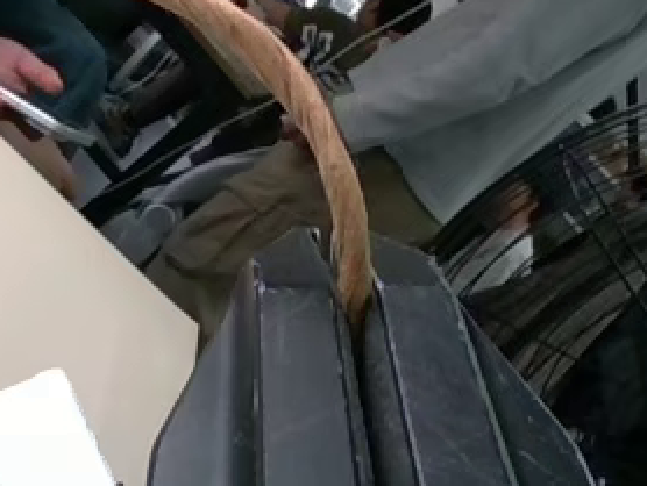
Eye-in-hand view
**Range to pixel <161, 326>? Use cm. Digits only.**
60.5

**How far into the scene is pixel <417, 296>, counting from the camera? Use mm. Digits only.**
79

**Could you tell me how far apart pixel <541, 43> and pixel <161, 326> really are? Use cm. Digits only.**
68.6

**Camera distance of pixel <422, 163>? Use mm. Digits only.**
1205

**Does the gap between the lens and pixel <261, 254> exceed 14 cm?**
no

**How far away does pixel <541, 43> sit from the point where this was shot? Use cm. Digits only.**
110.8

